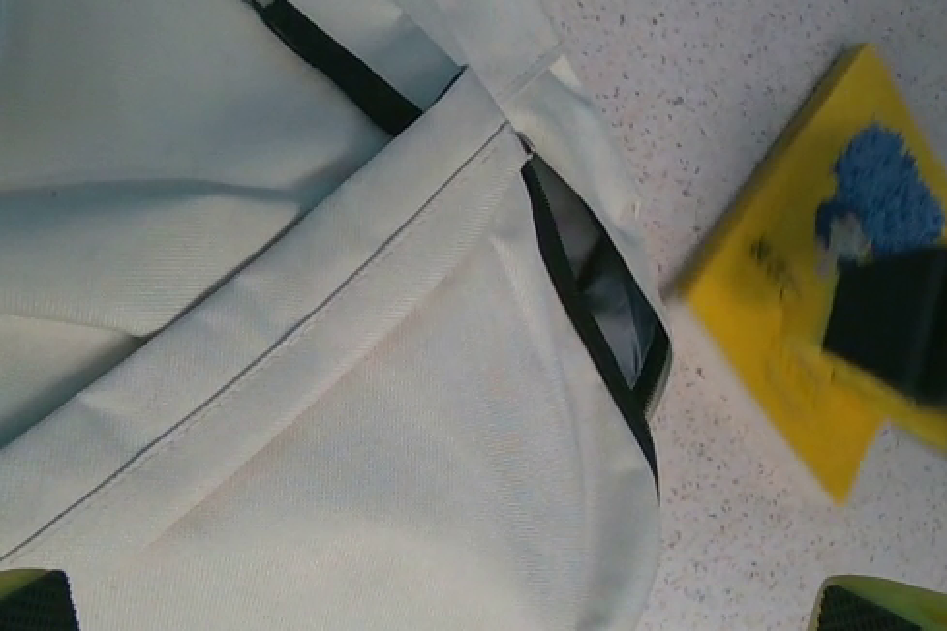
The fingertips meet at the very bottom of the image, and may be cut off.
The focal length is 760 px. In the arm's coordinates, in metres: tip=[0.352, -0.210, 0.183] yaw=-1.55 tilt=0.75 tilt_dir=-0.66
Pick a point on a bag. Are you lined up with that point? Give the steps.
Bag: at (291, 453)
Spot straight below the gripper: (209, 502)
Offset right in the picture ≈ 0.021 m
Offset up in the picture ≈ 0.013 m
Picture right, in the arm's axes = (cos(yaw), sin(yaw)) = (cos(-1.55), sin(-1.55)) = (0.021, -1.000)
Picture up, in the arm's axes = (-sin(yaw), cos(yaw)) = (1.000, 0.021)
Move = offset right * picture right + offset up * picture up = 0.021 * (0.021, -1.000) + 0.013 * (1.000, 0.021) = (0.013, -0.021) m
Target = tip + move = (0.352, -0.210) + (0.013, -0.021) = (0.365, -0.231) m
Distance to move = sqrt(0.013^2 + (-0.021)^2) = 0.025 m
Lined up (within 0.02 m)? 0.025 >= 0.02, so no
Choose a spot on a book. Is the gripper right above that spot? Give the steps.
Book: at (785, 289)
Spot straight below the gripper: (209, 502)
Offset right in the picture ≈ 0.287 m
Offset up in the picture ≈ 0.082 m
Picture right, in the arm's axes = (cos(yaw), sin(yaw)) = (cos(-1.55), sin(-1.55)) = (0.021, -1.000)
Picture up, in the arm's axes = (-sin(yaw), cos(yaw)) = (1.000, 0.021)
Move = offset right * picture right + offset up * picture up = 0.287 * (0.021, -1.000) + 0.082 * (1.000, 0.021) = (0.088, -0.285) m
Target = tip + move = (0.352, -0.210) + (0.088, -0.285) = (0.440, -0.495) m
Distance to move = sqrt(0.088^2 + (-0.285)^2) = 0.298 m
Lined up (within 0.02 m)? 0.298 >= 0.02, so no
